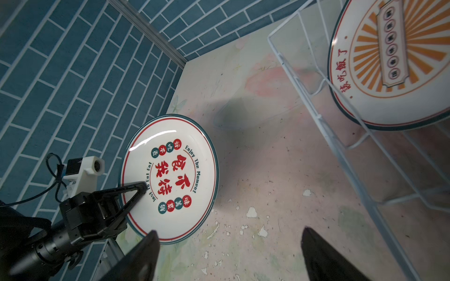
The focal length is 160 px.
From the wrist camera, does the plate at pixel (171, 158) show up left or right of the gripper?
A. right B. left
B. left
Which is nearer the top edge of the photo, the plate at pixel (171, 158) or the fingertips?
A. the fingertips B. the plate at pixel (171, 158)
B. the plate at pixel (171, 158)
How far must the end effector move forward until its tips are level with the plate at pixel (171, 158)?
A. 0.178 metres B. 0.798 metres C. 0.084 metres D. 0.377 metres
A. 0.178 metres
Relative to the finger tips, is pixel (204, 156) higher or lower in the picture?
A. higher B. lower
A. higher
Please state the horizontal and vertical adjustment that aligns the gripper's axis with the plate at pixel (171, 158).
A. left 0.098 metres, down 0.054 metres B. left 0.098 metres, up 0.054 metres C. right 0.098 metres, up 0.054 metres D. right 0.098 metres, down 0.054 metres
A. left 0.098 metres, down 0.054 metres
